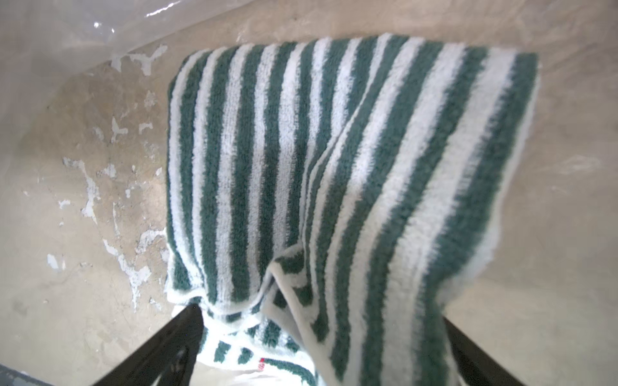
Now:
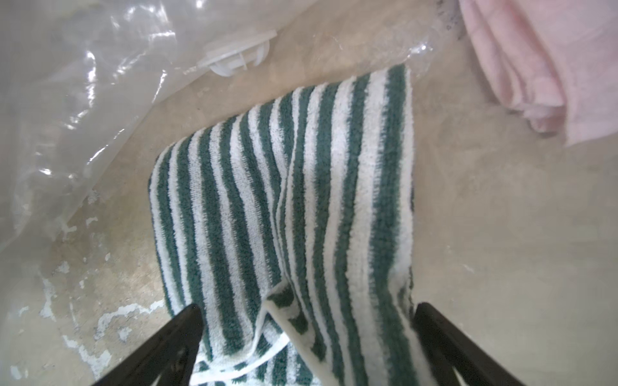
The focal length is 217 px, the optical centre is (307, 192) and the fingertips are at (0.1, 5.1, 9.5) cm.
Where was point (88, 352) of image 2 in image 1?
[127, 263]
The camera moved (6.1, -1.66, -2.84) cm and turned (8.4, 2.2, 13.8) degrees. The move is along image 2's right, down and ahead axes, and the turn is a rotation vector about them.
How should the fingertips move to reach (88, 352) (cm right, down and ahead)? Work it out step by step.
Same point in image 1: (127, 263)
Lens distortion: small
Corrected for the turn = (127, 263) rotated by (-8.4, -2.2, -13.8) degrees = (126, 351)
Shift in x = 126 - 88 = 38 px
Pixels from centre = 126 - 307 = -181 px
Depth = (focal length * move right - pixels from centre * move ahead) / shift = (217 * 6.1 - (-181) * (-2.84)) / 38 = (1323.7 - 514.04) / 38 = 809.66 / 38 = 21.3 cm
Right of the camera ≈ -21.6 cm
Down from the camera ≈ 14.7 cm
Offset = (right, down, depth) - fingertips = (-21.6, 14.7, 21.3) - (0.1, 5.1, 9.5) = (-21.7, 9.6, 11.8) cm
Would the fingertips close on that exact spot? no
